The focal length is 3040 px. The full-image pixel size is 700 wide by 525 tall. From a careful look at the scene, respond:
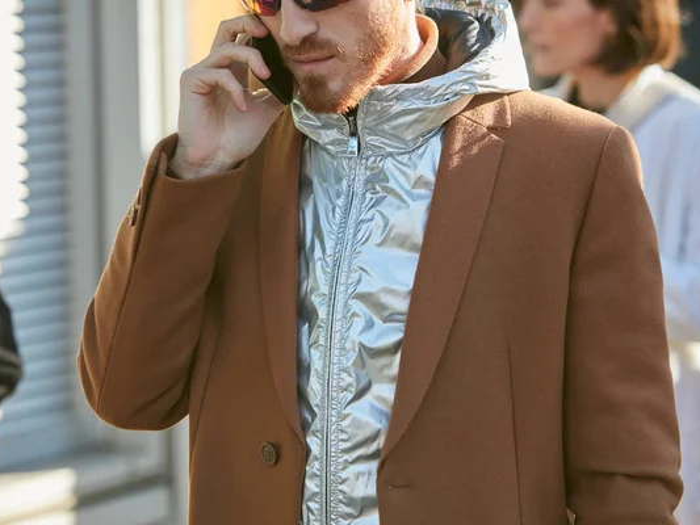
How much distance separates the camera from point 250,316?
570cm

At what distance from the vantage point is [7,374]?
751 centimetres

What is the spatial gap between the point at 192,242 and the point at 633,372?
33.4 inches

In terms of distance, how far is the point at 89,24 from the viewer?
10.3 meters

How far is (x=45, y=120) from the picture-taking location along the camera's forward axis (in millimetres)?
10325

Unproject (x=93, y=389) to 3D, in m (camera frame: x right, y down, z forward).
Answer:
(-0.49, 0.24, 5.83)

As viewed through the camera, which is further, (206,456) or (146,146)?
(146,146)

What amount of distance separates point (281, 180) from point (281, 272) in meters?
0.23

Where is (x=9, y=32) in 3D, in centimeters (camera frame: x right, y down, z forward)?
(-112, -76, 997)

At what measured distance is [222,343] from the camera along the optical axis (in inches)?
227

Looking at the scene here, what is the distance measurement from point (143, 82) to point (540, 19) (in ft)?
5.21

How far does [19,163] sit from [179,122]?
14.6ft

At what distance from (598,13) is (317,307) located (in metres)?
3.76

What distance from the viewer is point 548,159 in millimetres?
5506

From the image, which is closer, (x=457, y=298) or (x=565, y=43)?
(x=457, y=298)

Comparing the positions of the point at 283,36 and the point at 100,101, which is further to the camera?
the point at 100,101

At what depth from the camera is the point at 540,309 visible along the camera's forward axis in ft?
17.7

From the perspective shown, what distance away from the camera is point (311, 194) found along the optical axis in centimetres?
577

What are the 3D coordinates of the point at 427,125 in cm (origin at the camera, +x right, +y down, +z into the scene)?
(14, -25, 561)

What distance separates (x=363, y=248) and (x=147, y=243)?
40 cm

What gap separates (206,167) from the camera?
5681 millimetres
